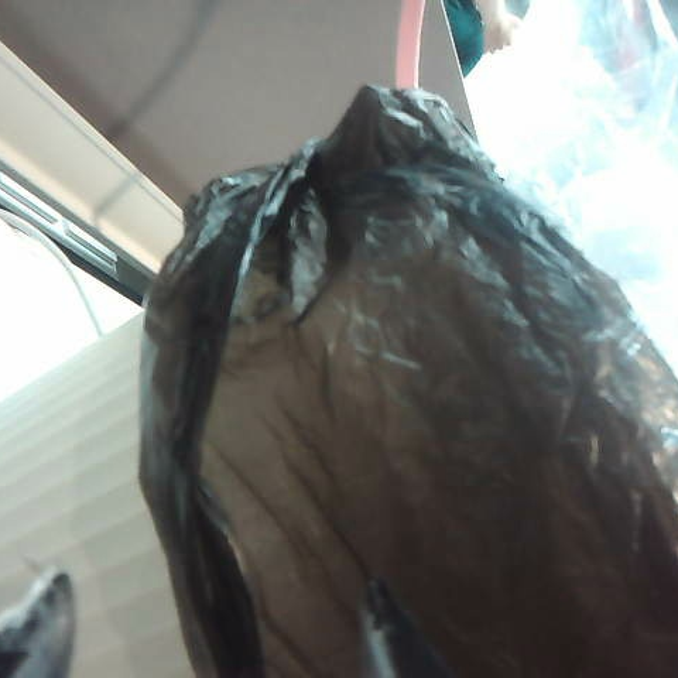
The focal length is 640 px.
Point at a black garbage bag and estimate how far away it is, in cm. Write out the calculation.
Pixel: (401, 391)
Edges: (143, 382), (677, 382)
Apparent span = 677 - 143 = 534 px
Actual span ≈ 10.0 cm
Depth = focal length * actual span / apparent span = 640 * 10.0 / 534 = 12.0 cm
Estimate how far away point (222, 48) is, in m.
0.513
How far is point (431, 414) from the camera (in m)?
0.114
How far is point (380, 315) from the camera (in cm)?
11.9
